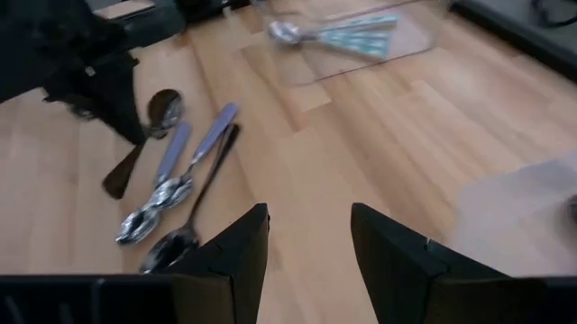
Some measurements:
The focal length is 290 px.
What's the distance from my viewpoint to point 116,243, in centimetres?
It's roughly 28.9 centimetres from the lens.

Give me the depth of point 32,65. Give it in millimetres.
It's about 187 millimetres away.

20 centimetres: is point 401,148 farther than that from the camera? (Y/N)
Y

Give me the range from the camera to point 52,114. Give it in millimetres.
Around 422 millimetres.

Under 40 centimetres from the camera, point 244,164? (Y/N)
Y

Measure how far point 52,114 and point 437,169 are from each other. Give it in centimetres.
I'd say 51.8 centimetres.

